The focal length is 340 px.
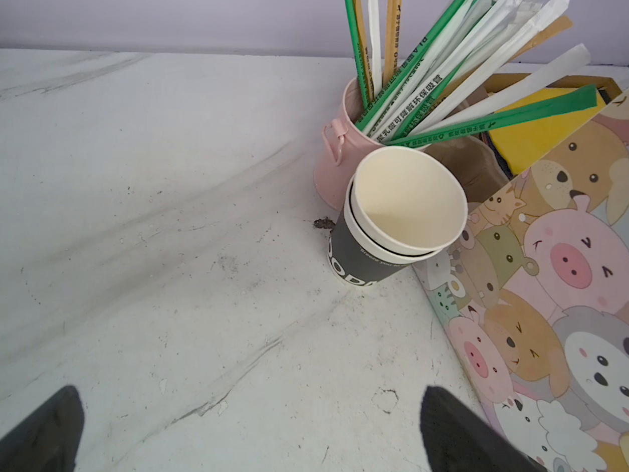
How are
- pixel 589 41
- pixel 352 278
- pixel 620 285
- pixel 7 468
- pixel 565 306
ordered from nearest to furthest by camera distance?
pixel 7 468 → pixel 620 285 → pixel 565 306 → pixel 352 278 → pixel 589 41

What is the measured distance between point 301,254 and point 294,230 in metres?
0.028

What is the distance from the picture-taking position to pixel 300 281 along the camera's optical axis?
1.186ft

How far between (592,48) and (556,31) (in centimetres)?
49.2

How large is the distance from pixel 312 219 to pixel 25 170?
13.17 inches

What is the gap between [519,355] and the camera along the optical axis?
0.948ft

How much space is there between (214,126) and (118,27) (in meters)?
0.219

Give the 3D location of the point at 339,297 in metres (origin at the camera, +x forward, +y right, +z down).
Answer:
(0.365, 0.022, 0.058)

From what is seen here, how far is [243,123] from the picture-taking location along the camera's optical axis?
16.90 inches

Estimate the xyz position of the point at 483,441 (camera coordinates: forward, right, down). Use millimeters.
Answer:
(82, 35, 40)

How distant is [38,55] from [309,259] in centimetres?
45.4

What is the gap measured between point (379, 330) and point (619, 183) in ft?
0.699

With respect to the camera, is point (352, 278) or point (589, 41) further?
point (589, 41)

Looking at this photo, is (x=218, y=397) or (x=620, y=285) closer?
(x=620, y=285)

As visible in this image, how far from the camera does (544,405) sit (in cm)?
28.2

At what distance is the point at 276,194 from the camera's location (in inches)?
15.68

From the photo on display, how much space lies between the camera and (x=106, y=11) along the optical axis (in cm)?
41.5

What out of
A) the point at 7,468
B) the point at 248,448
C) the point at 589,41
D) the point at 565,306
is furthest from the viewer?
the point at 589,41

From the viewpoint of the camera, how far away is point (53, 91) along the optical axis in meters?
0.381

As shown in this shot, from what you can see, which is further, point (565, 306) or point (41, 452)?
point (565, 306)

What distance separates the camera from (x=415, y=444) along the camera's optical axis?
32.8cm

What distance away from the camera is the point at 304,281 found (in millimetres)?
362

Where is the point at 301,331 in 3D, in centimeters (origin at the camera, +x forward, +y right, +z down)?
(34.1, -1.5, 8.7)
